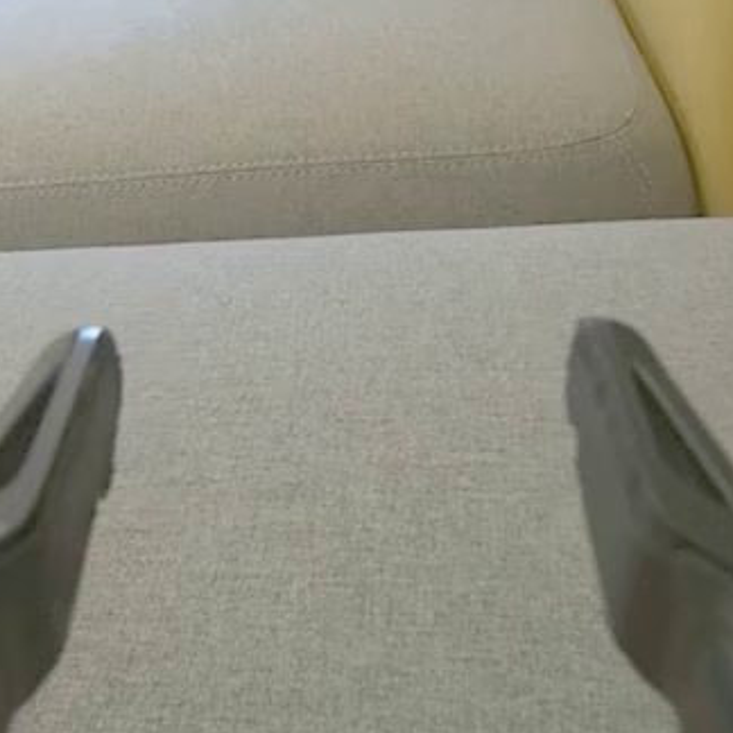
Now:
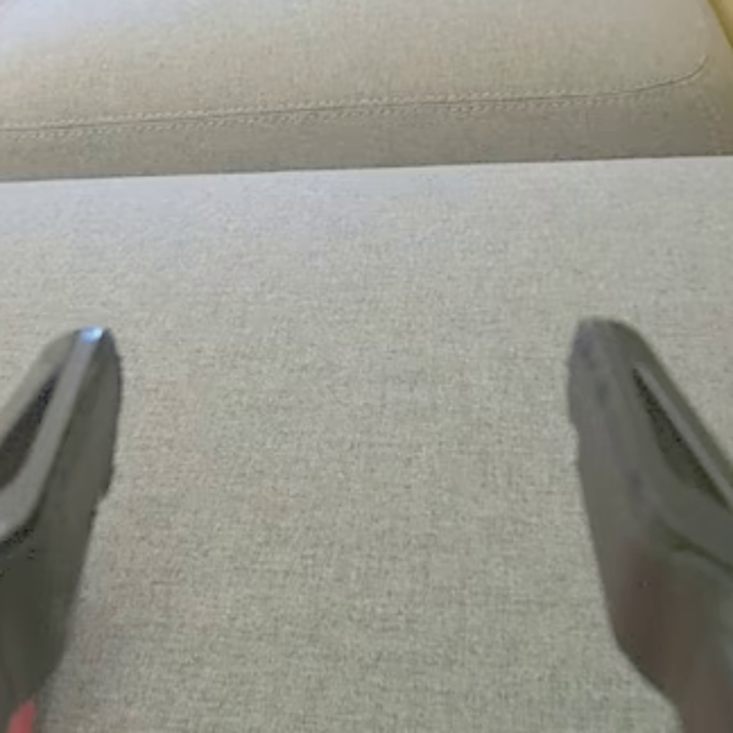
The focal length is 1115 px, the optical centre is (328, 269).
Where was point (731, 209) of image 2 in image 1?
[649, 284]
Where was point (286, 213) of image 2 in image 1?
[173, 295]
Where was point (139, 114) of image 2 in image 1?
[41, 178]
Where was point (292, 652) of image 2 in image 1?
out of view
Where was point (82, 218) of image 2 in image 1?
out of view
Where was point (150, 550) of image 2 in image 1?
out of view
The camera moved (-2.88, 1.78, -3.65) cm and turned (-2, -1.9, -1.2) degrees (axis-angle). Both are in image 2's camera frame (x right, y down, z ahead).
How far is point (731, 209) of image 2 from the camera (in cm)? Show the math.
Same point in image 1: (649, 284)
Lens distortion: small
Corrected for the turn = (649, 284) rotated by (2, 1.9, 1.2) degrees = (689, 252)
Parallax in y = 252 - 209 = 43 px
Pixels from centre = 252 - 269 = -17 px
Depth = (focal length * move down - pixels from centre * move ahead) / parallax = (1115 * 1.78 - (-17) * (-3.65)) / 43 = (1984.7 - 62.05) / 43 = 1922.65 / 43 = 44.7 cm
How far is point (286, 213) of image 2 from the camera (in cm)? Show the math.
Same point in image 1: (173, 295)
Lens distortion: small
Corrected for the turn = (173, 295) rotated by (2, 1.9, 1.2) degrees = (210, 253)
Parallax in x = 210 - 286 = -76 px
Pixels from centre = 210 - 328 = -118 px
Depth = (focal length * move right - pixels from centre * move ahead) / parallax = (1115 * (-2.88) - (-118) * (-3.65)) / (-76) = (-3211.2 - 430.7) / (-76) = -3641.9 / (-76) = 47.9 cm
